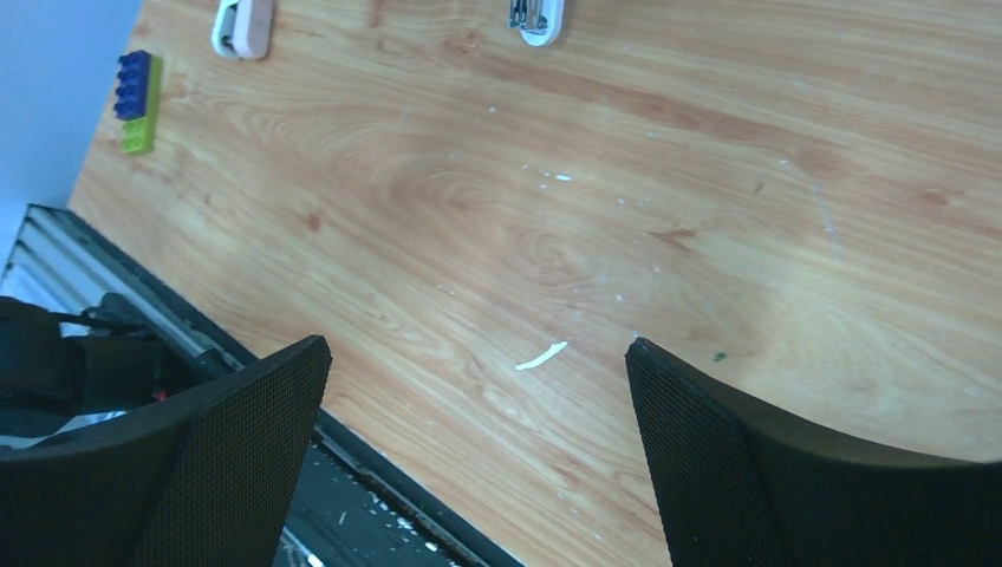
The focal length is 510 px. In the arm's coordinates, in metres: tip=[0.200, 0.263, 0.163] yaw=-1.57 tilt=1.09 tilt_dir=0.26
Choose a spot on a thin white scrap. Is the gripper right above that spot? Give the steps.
Thin white scrap: at (554, 349)
Where the gripper would land: (603, 355)
Gap right in the picture ≈ -0.028 m
Gap up in the picture ≈ 0.004 m
Picture right, in the arm's axes = (cos(yaw), sin(yaw)) = (cos(-1.57), sin(-1.57)) = (0.001, -1.000)
Picture up, in the arm's axes = (-sin(yaw), cos(yaw)) = (1.000, 0.001)
Move = gap right × picture right + gap up × picture up = -0.028 × (0.001, -1.000) + 0.004 × (1.000, 0.001) = (0.004, 0.028) m
New position = tip + move = (0.200, 0.263) + (0.004, 0.028) = (0.204, 0.291) m
Length of the move = √(0.004² + 0.028²) = 0.028 m
Lined up (within 0.02 m)? 0.028 ≥ 0.02, so no
